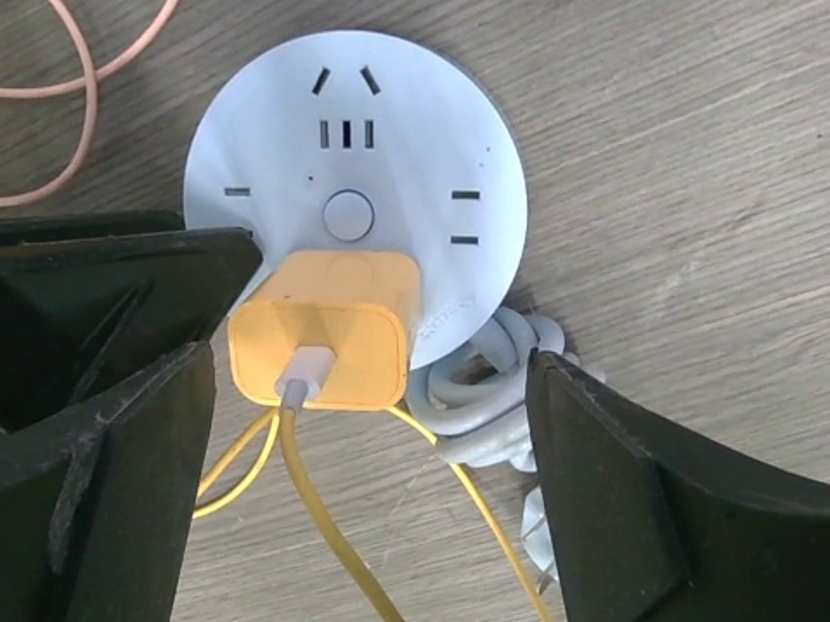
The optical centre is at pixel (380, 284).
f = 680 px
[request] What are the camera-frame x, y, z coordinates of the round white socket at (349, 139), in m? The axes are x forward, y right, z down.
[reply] [0.185, -0.009, -0.040]
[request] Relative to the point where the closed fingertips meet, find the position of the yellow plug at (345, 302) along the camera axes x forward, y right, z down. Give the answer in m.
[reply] [0.004, -0.005, -0.014]
